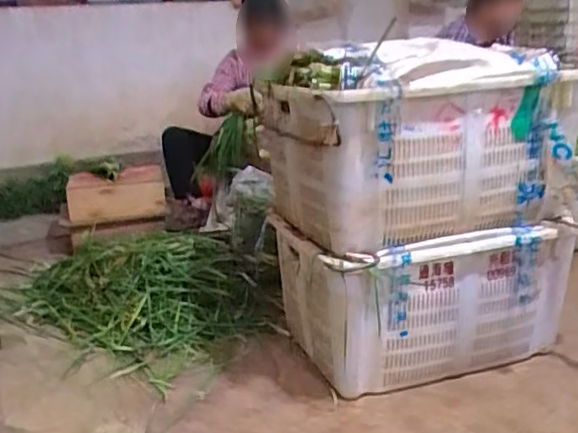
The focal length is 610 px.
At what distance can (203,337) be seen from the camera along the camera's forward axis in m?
1.685

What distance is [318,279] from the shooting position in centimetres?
138.2

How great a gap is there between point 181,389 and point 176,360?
14.4cm

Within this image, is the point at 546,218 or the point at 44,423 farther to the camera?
the point at 546,218

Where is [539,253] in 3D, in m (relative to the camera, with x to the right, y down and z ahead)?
(0.571, 0.083, 1.428)

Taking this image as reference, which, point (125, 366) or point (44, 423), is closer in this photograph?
point (44, 423)

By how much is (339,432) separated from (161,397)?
1.456 feet

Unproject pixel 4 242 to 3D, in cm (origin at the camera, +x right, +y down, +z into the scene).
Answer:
(-125.6, 11.3, 262.4)

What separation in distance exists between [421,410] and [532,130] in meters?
0.659

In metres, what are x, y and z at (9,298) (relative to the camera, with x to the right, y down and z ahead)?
(-0.948, 0.278, 2.017)

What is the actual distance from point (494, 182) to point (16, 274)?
5.774ft

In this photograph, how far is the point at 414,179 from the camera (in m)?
1.248

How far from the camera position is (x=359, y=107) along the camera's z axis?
1.155 meters

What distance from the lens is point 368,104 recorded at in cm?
114.4

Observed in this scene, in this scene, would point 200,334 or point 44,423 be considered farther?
point 200,334

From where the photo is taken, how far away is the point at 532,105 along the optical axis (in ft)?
4.301

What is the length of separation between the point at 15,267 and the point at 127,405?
45.11 inches

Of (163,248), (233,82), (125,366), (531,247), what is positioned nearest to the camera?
(531,247)

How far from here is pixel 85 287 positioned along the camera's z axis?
1.851m

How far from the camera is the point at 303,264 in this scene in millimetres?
1415

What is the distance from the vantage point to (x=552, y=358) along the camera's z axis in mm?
1582

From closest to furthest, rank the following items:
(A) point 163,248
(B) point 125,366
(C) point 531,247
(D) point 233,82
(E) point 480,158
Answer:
(E) point 480,158
(C) point 531,247
(B) point 125,366
(A) point 163,248
(D) point 233,82

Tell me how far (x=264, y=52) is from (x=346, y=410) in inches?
47.57
